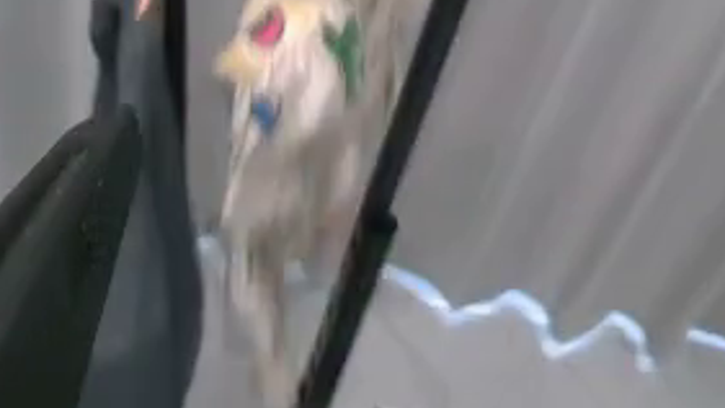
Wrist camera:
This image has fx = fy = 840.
Question: how far apart the spot at (522, 99) and the spot at (427, 362)
I need it in m. Tell me briefly.
Answer: It comes to 0.49 meters.

Question: What's the camera's distance to the spot at (553, 218)? I need it in m. Tell me briefly.
Answer: Roughly 1.46 meters from the viewpoint.

Question: At what distance from the camera does the spot at (427, 362) appear? I need it in m. Tell me briefly.
Answer: That's 1.46 meters.

Question: Could you estimate how far the spot at (439, 207) is from the camera? I need it in m. Tell me briefly.
Answer: Estimated at 1.46 meters.

Question: Compute the norm of the vector from the spot at (553, 218) to the spot at (439, 207). I need it in m. Tell me briefly.
Answer: About 0.20 meters.

Question: Tell me if the spot at (465, 373) is nearer to the camera than 2 meters. Write 1 for yes and 0 for no.
Answer: 1

Question: What's the camera depth reading for the spot at (504, 114)? I need it in m. Tell me briefly.
Answer: Approximately 1.30 meters.

